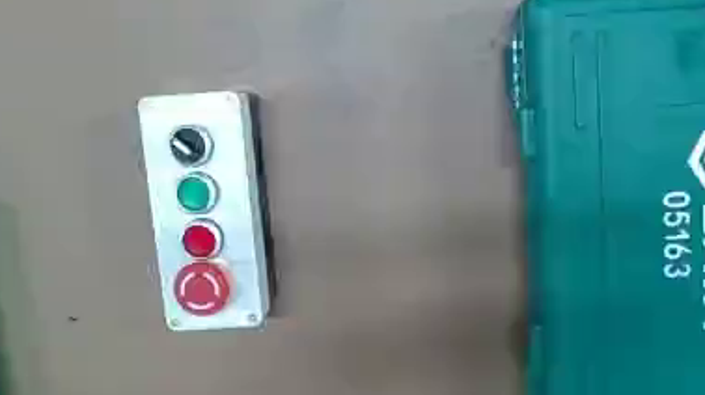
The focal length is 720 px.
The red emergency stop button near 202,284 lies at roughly 50.5 centimeters from the camera.
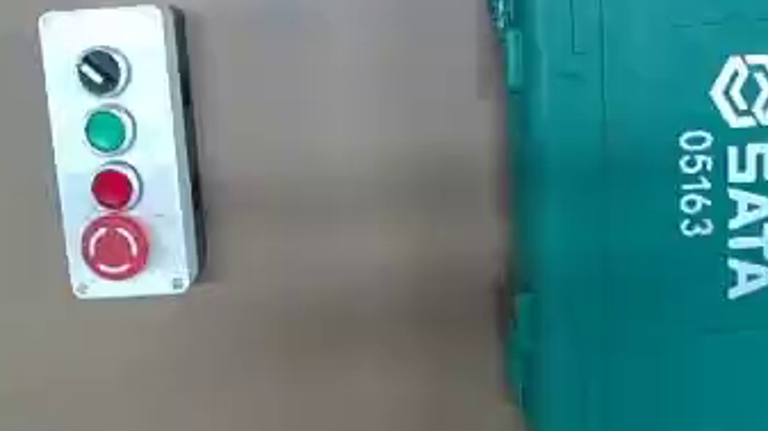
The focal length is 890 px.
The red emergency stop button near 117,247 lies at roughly 50.6 centimeters from the camera.
